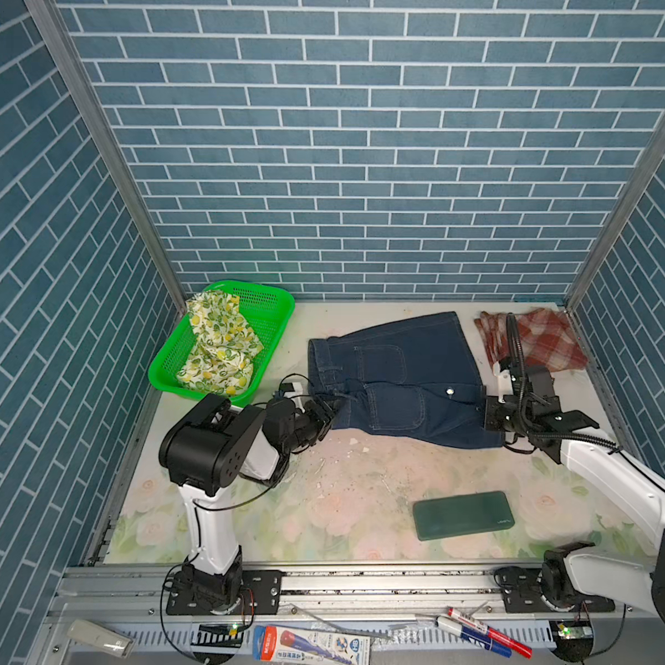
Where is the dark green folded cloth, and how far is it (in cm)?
(471, 513), 84.4 cm
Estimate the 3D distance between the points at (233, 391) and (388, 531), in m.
0.48
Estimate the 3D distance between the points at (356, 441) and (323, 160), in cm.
65.6
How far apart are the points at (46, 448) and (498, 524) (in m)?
0.86
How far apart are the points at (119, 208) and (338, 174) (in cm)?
52.4
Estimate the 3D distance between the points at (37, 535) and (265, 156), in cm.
86.0
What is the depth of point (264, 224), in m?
1.07
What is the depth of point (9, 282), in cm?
65.2
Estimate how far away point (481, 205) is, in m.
1.03
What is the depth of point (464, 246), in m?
1.13
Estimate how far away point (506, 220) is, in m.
1.06
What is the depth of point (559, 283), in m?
1.22
